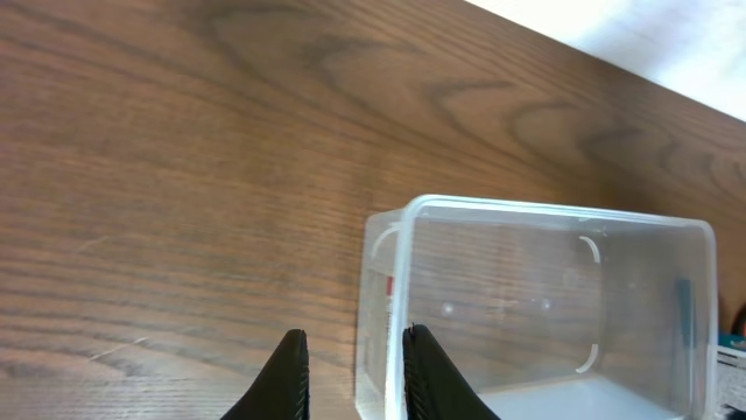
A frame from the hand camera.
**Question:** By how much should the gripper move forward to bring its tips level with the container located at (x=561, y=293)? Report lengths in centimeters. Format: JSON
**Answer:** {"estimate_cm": 25.1}

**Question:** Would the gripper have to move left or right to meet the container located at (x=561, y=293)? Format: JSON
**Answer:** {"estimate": "right"}

